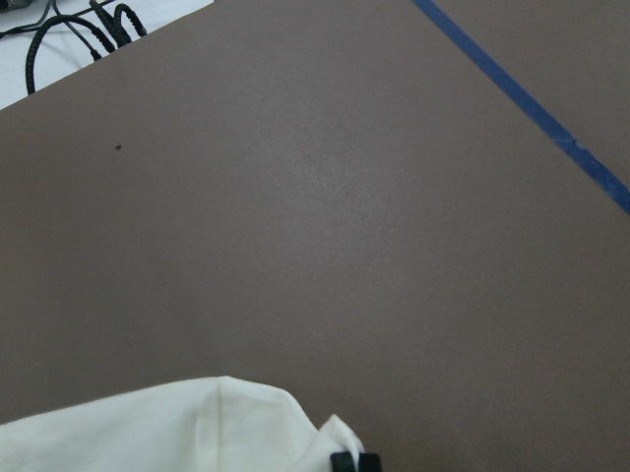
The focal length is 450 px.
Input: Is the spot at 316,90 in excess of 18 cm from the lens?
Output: yes
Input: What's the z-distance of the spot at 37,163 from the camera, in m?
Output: The spot at 37,163 sits about 0.28 m away.
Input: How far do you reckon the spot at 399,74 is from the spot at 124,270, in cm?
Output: 20 cm
